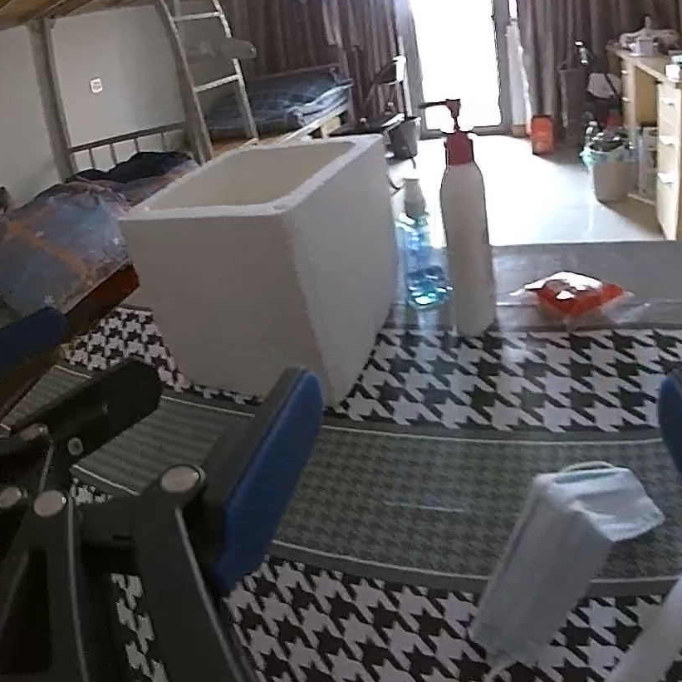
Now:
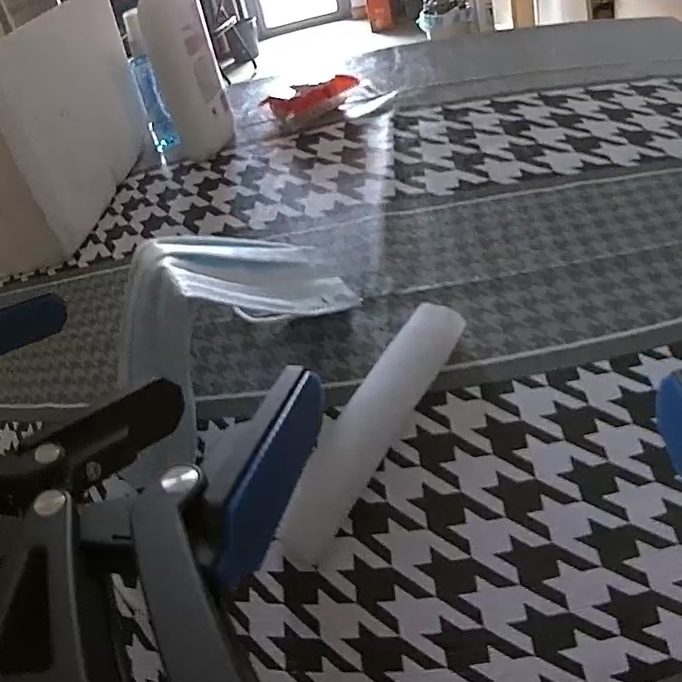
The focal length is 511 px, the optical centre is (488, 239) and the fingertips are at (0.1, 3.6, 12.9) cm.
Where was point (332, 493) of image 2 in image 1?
[660, 657]
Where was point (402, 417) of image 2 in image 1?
out of view
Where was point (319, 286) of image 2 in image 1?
[640, 505]
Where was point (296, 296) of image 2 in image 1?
[630, 517]
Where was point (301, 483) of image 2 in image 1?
[633, 651]
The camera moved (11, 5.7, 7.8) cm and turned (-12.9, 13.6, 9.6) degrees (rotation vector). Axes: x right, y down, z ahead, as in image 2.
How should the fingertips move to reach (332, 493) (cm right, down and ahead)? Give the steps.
Match in image 1: (660, 657)
Lens distortion: too large to triangulate
Depth ≈ 14.1 cm
Right of the camera ≈ -4.9 cm
Down from the camera ≈ 8.0 cm
Offset = (right, down, depth) - fingertips = (-4.9, 8.0, 14.1) - (0.1, 3.6, 12.9) = (-5.0, 4.4, 1.2) cm
Between the fingers? no
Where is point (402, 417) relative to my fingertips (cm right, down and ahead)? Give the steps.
Match in image 1: out of view, so can't triangulate
Depth ≈ 16.5 cm
Right of the camera ≈ -2.9 cm
Down from the camera ≈ 6.1 cm
Offset = (right, down, depth) - fingertips = (-2.9, 6.1, 16.5) - (0.1, 3.6, 12.9) = (-3.0, 2.5, 3.6) cm
Between the fingers? no
